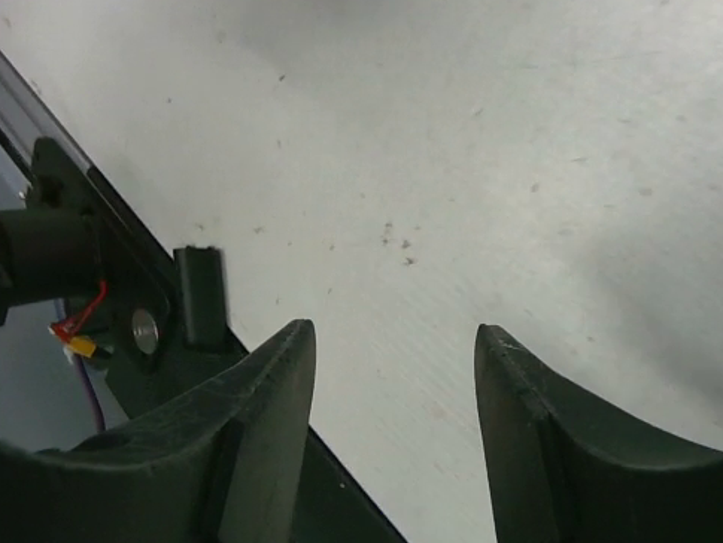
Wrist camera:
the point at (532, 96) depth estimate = 20.6 centimetres.
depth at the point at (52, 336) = 50.3 centimetres.
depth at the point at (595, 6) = 18.7 centimetres.
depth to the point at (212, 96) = 32.6 centimetres.
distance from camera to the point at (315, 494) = 31.6 centimetres.
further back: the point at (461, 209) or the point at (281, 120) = The point at (281, 120).
